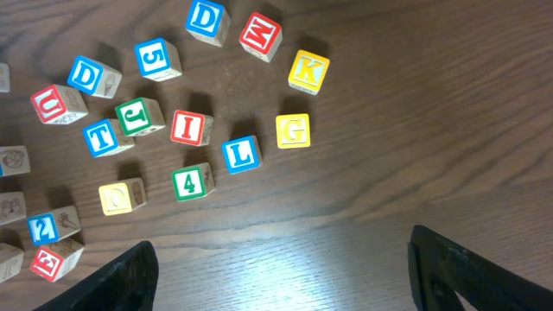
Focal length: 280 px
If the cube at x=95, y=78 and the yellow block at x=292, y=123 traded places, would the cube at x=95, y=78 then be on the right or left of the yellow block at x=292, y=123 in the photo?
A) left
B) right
B) right

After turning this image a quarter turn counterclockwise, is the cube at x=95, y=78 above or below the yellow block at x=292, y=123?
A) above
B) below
B) below

